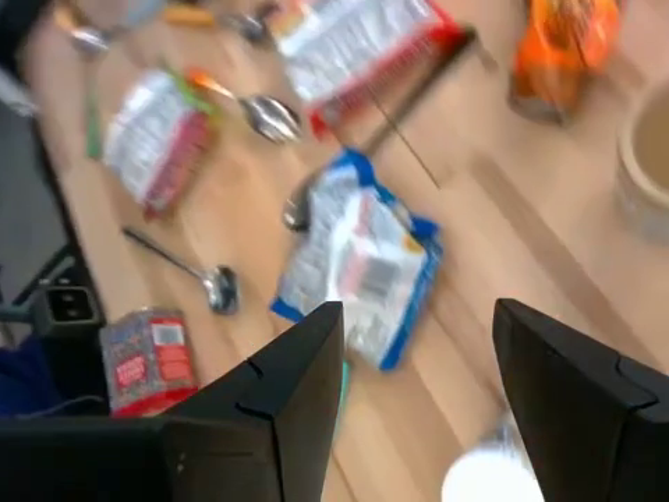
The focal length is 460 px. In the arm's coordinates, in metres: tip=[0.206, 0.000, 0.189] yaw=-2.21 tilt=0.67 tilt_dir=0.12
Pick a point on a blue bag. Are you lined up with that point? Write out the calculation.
Blue bag: at (358, 272)
Where the gripper would land if lowered straight down: (555, 309)
Error right in the image: about -0.110 m
Error up in the image: about 0.023 m
Image right, in the arm's axes = (cos(yaw), sin(yaw)) = (cos(-2.21), sin(-2.21)) = (-0.597, -0.803)
Image up, in the arm's axes = (-sin(yaw), cos(yaw)) = (0.803, -0.597)
Move = error right * image right + error up * image up = -0.110 * (-0.597, -0.803) + 0.023 * (0.803, -0.597) = (0.084, 0.075) m
Goal = tip + move = (0.206, 0.000) + (0.084, 0.075) = (0.290, 0.075) m
Distance to move = sqrt(0.084^2 + 0.075^2) = 0.113 m
Lined up (within 0.02 m)? 0.113 >= 0.02, so no
